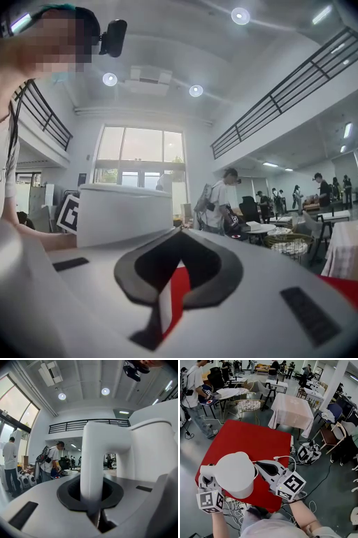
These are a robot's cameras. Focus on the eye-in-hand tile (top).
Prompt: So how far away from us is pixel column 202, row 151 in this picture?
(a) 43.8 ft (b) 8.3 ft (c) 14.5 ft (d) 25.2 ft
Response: (c) 14.5 ft

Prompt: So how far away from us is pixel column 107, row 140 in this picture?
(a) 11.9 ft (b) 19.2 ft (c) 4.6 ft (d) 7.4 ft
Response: (a) 11.9 ft

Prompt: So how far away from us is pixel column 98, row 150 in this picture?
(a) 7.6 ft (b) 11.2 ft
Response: (b) 11.2 ft

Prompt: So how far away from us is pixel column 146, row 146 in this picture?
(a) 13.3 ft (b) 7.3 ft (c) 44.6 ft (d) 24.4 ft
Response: (a) 13.3 ft

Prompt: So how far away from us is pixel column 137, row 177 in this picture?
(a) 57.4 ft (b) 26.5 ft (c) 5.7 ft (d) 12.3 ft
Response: (d) 12.3 ft

